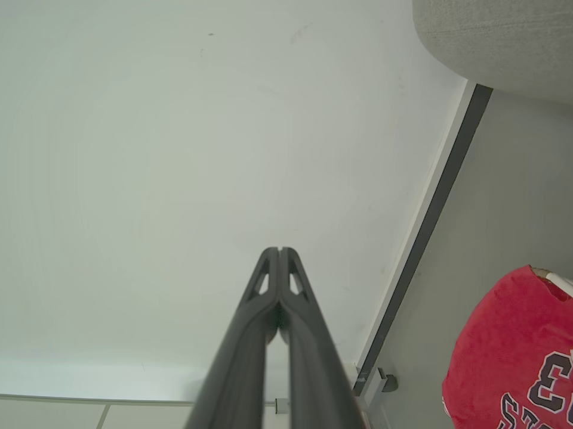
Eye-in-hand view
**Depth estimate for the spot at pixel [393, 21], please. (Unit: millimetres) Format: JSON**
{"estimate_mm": 574}

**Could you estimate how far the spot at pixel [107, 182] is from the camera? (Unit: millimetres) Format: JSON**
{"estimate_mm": 673}

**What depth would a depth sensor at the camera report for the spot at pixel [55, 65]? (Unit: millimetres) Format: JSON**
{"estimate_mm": 559}

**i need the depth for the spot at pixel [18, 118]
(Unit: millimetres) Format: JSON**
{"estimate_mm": 592}

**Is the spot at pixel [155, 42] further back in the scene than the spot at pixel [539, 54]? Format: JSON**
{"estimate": true}

